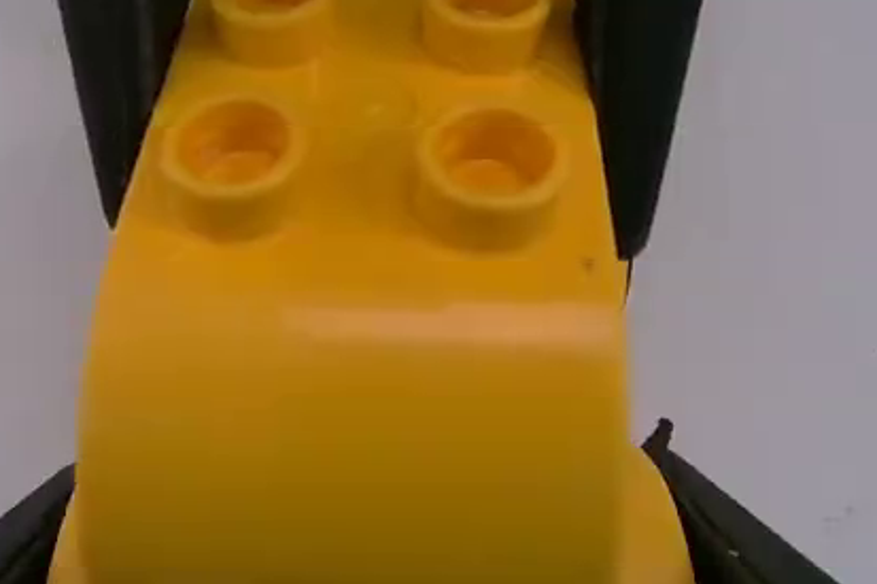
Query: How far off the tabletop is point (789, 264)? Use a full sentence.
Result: Point (789, 264) is 0.000 m above the tabletop.
